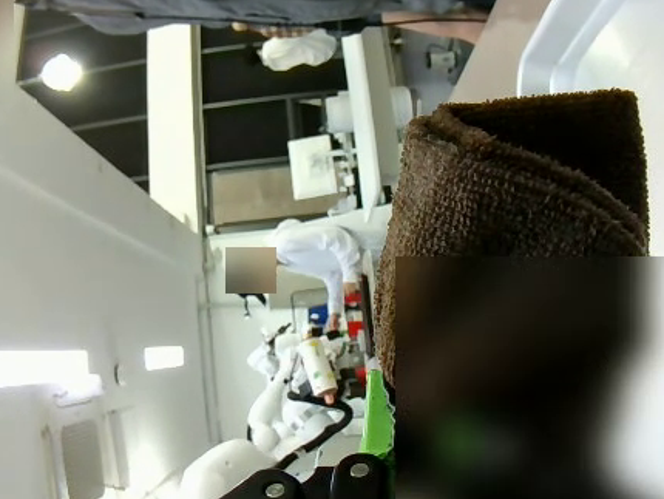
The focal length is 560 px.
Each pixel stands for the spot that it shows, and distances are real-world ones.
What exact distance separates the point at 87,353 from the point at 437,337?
131.41 inches

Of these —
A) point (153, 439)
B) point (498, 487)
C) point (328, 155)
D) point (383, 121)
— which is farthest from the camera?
point (328, 155)

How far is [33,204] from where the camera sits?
266.2 centimetres

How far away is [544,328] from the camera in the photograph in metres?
0.081

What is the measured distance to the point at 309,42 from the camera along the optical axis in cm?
514.8

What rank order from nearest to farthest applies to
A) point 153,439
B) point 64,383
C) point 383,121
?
point 383,121 → point 64,383 → point 153,439

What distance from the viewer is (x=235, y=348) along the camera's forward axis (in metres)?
5.475

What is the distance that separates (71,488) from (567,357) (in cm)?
305.2

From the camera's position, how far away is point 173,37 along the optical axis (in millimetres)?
5918

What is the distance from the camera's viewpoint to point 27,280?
2512 millimetres

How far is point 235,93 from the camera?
20.033 ft

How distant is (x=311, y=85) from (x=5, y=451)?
5062 millimetres

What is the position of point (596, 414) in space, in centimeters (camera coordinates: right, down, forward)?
(4.1, 2.6, 7.9)

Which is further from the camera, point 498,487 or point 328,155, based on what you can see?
point 328,155

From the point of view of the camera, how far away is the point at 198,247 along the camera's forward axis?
571.0 centimetres

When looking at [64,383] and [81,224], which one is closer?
[64,383]

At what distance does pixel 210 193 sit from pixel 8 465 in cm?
427.4

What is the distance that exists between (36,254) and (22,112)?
0.766 metres

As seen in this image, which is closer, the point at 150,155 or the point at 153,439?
the point at 153,439

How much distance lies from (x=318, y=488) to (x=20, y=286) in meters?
2.795

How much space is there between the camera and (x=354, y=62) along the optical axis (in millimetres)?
2097

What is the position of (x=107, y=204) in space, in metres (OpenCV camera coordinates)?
(-1.553, -0.308, 3.686)

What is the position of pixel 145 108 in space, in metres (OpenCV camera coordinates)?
(-2.031, -1.541, 5.822)
